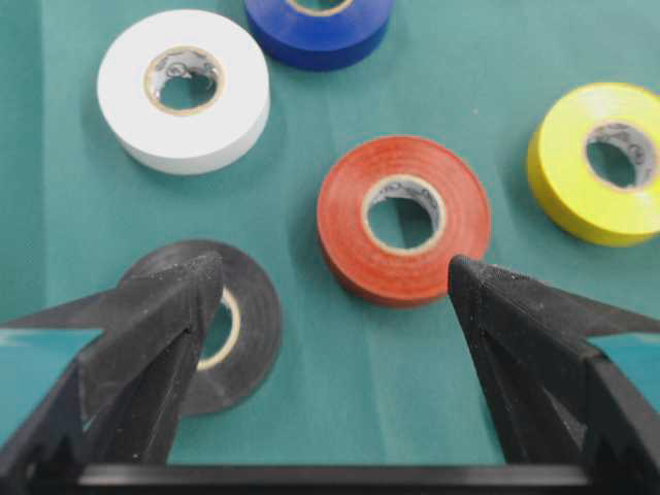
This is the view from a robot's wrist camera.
the black roll located at (x=249, y=330) z distance from camera ... 10 inches
est. distance the black roll located at (x=249, y=330) to point (x=99, y=146) ... 5 inches
distance between the orange roll located at (x=402, y=221) and point (x=150, y=402) ... 7 inches
further back: point (x=113, y=436) or the orange roll located at (x=402, y=221) ... The orange roll located at (x=402, y=221)
range point (x=631, y=108) to point (x=113, y=436) ... 11 inches
